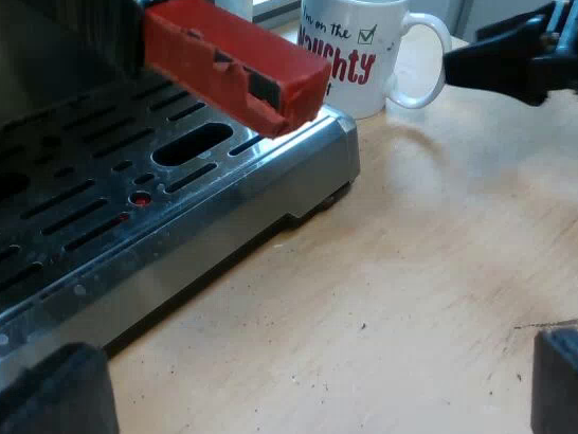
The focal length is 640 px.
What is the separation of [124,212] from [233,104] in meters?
0.182

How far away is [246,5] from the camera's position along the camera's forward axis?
1.745ft

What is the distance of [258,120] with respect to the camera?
6.01 inches

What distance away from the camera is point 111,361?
0.321 m

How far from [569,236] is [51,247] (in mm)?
332

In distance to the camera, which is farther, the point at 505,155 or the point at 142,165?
the point at 505,155

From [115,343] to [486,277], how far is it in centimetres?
22.4

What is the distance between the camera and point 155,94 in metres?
0.411

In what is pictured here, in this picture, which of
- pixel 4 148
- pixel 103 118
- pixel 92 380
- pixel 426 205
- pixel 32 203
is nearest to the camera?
pixel 92 380

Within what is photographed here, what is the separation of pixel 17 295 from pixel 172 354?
0.085 m

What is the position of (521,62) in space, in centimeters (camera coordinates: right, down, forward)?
(15.2, -10.0, 42.3)

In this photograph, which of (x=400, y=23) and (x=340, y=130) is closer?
(x=340, y=130)

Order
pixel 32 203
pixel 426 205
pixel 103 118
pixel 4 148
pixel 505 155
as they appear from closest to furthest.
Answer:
pixel 32 203, pixel 4 148, pixel 103 118, pixel 426 205, pixel 505 155

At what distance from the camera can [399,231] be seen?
423 mm

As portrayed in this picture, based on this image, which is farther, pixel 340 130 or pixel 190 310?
pixel 340 130

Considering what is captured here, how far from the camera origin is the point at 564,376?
0.332 feet

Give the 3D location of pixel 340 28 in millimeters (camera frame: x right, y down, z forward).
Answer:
(37, -136, 470)

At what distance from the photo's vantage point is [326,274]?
0.383m

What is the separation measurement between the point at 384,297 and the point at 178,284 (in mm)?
123

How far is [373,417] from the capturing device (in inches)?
12.21

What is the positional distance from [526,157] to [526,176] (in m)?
0.029

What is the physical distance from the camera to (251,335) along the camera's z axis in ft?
1.122

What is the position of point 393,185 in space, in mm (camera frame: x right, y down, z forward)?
(75, -23, 462)
